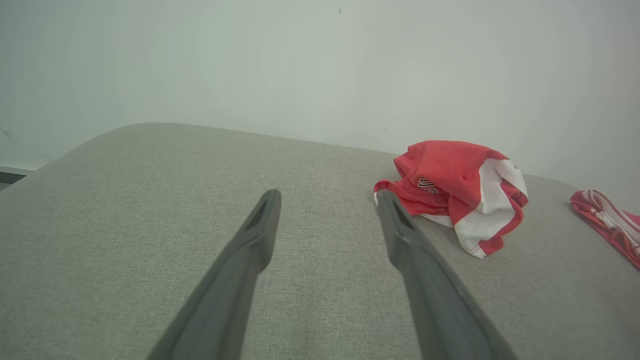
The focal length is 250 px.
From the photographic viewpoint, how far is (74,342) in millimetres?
149

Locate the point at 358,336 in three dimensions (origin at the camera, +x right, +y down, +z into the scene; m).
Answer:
(0.029, 0.113, 0.181)

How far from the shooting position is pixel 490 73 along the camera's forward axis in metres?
0.60

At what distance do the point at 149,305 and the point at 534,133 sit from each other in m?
0.96

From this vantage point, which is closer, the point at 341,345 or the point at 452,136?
the point at 341,345

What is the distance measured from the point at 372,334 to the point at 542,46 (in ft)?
2.62

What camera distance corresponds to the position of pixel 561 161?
74.6 cm

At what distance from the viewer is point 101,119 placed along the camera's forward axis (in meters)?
0.61

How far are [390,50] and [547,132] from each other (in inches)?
21.75

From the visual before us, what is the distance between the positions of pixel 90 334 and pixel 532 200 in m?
0.58

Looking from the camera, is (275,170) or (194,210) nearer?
(194,210)

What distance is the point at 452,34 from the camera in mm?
552

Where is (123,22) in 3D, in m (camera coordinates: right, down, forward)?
(-0.439, -0.373, 0.508)

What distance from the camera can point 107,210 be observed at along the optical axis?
236mm

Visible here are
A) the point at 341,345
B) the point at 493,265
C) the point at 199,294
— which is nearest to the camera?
the point at 199,294

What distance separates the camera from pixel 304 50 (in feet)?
1.83

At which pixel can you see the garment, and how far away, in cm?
(455, 190), 25.1 cm

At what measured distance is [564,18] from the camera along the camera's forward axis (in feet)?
1.76
